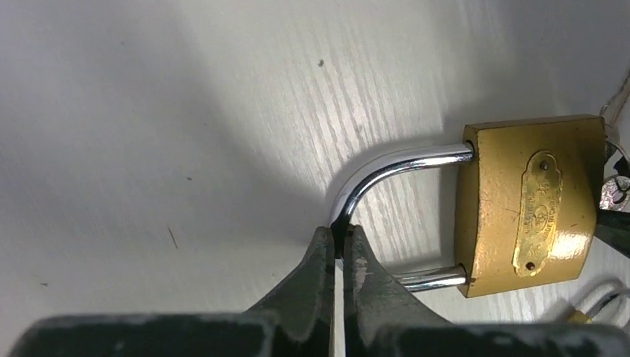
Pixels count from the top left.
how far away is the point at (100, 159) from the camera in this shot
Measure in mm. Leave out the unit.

129

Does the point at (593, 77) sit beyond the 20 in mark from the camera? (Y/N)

N

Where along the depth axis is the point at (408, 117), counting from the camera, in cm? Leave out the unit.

14.6

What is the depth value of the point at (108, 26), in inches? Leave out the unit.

4.7

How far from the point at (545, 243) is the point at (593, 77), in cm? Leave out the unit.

6.8

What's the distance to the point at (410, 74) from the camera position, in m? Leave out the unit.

0.142

